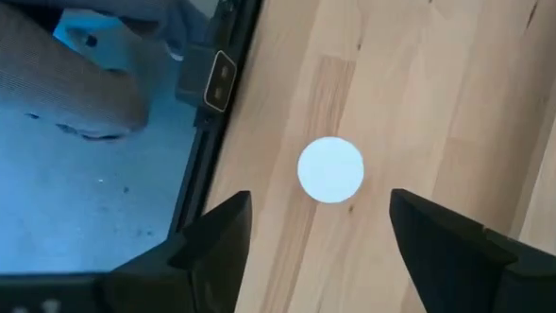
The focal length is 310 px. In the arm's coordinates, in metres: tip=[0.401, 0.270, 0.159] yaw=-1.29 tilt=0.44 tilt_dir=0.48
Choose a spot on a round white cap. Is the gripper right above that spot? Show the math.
Round white cap: pixel (330, 170)
Spot straight below the gripper: (323, 189)
Offset right in the picture ≈ 0.005 m
Offset up in the picture ≈ 0.013 m
Picture right, in the arm's axes = (cos(yaw), sin(yaw)) = (cos(-1.29), sin(-1.29)) = (0.277, -0.961)
Picture up, in the arm's axes = (-sin(yaw), cos(yaw)) = (0.961, 0.277)
Move = offset right · picture right + offset up · picture up = 0.005 · (0.277, -0.961) + 0.013 · (0.961, 0.277) = (0.014, -0.001) m
New position = tip + move = (0.401, 0.270) + (0.014, -0.001) = (0.415, 0.269) m
Distance to move = √(0.014² + (-0.001)²) = 0.014 m
Lined up (within 0.02 m)? 0.014 < 0.02, so yes
